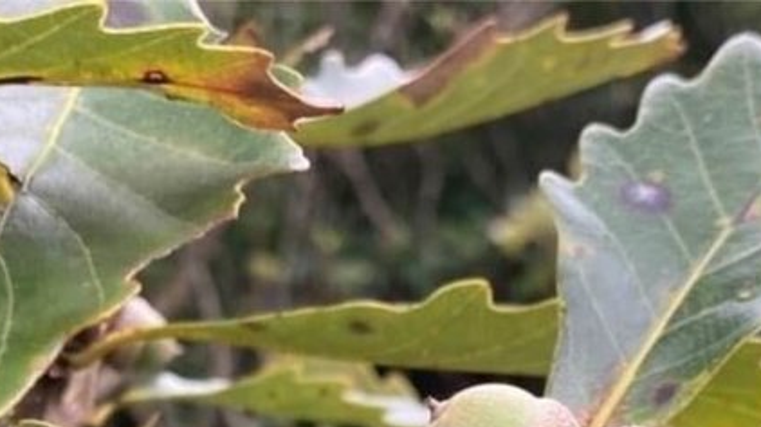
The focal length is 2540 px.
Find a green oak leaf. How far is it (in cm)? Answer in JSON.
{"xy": [388, 334], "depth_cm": 32.7}
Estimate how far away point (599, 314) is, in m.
0.32
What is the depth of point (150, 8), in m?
0.29
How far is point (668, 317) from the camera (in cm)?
31.7
